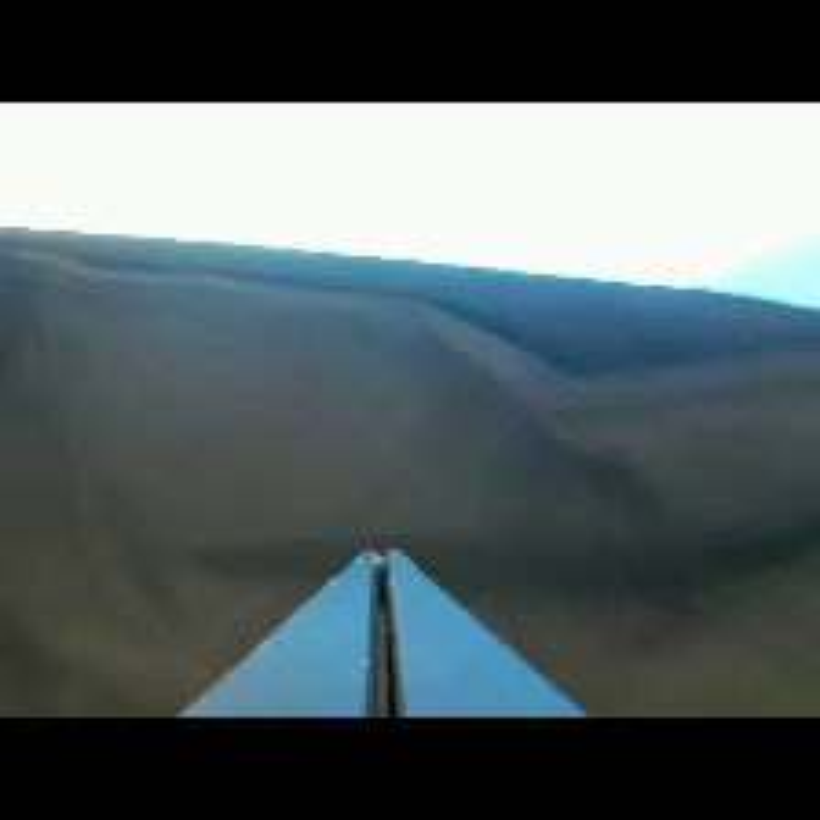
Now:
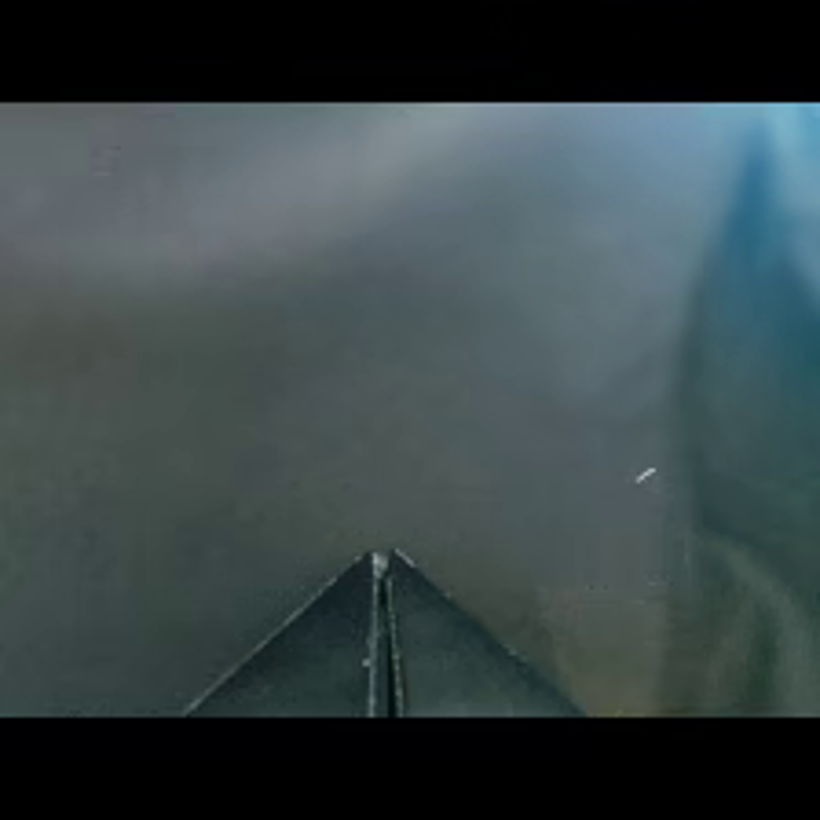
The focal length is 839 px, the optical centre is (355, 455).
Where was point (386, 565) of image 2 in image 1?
on the gripper
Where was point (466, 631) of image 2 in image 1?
on the gripper
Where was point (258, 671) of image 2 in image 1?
on the gripper
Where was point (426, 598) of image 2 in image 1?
on the gripper
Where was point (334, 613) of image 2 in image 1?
on the gripper
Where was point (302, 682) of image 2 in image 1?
on the gripper
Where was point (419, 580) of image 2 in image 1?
on the gripper
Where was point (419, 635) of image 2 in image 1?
on the gripper
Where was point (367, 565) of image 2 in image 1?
on the gripper
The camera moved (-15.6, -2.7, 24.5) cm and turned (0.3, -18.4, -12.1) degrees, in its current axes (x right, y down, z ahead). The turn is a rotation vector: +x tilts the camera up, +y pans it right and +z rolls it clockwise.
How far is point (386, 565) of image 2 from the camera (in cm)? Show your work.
In image 1: it moves with the camera, so can't triangulate
Depth by eye ≈ 15.7 cm
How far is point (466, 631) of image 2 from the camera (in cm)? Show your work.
In image 1: it moves with the camera, so can't triangulate
Depth by eye ≈ 12.7 cm
